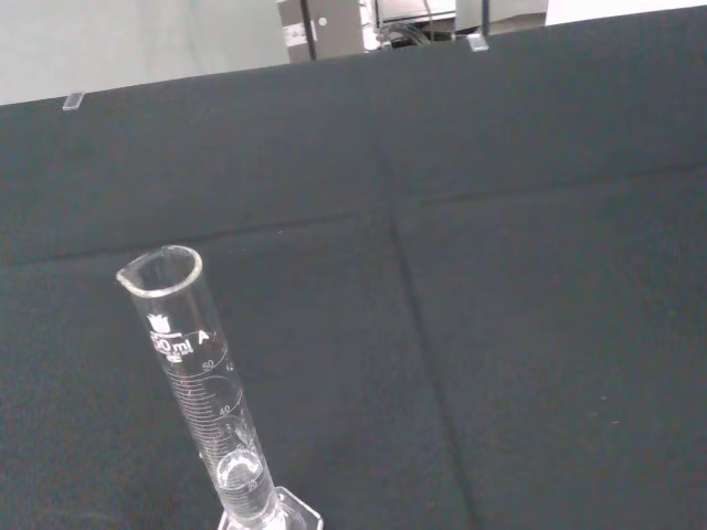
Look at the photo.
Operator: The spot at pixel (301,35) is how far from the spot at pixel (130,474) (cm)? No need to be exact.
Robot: 180 centimetres
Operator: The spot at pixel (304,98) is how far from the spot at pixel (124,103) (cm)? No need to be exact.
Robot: 22 centimetres
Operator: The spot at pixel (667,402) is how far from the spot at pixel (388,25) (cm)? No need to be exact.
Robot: 244 centimetres
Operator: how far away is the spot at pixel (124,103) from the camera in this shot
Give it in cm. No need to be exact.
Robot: 81 centimetres
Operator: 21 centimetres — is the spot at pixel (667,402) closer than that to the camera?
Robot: No
